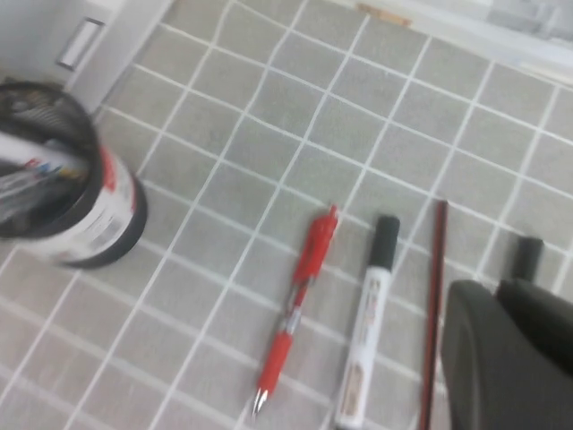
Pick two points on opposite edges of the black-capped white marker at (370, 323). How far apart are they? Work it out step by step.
Physical size ≈ 1.6 cm
Edge pixels: (355, 320), (381, 325)
Apparent size = sqrt((381 - 355)^2 + (325 - 320)^2) = 26 px
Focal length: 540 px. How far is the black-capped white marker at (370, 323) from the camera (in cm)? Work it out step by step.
Distance = focal length * physical size / apparent size = 540 * 1.6 / 26 = 33.2 cm
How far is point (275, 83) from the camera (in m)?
0.403
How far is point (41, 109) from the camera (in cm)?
30.4
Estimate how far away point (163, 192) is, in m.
0.386
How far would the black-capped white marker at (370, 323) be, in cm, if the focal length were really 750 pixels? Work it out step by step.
Distance = focal length * physical size / apparent size = 750 * 1.6 / 26 = 46.2 cm
